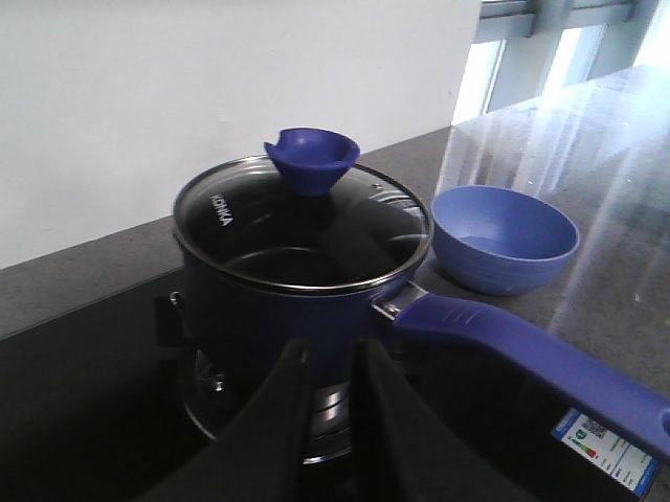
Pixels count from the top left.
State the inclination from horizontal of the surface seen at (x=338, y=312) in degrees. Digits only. 83
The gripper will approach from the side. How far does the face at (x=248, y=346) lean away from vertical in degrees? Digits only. 2
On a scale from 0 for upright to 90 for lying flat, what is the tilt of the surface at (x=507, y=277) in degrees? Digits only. 20
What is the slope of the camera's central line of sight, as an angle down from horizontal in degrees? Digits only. 35
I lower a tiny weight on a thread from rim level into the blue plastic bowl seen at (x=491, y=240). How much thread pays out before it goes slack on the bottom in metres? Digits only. 0.06
